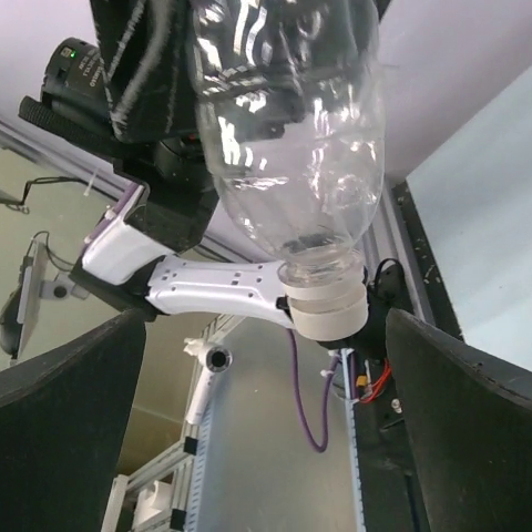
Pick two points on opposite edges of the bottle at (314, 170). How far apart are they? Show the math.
True span: about 5.6 cm
Endpoints: (210, 170), (382, 170)
Span in the image = 382 - 210 = 172 px
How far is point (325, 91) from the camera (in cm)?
12.5
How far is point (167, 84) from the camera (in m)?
0.148
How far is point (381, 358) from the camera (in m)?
0.482
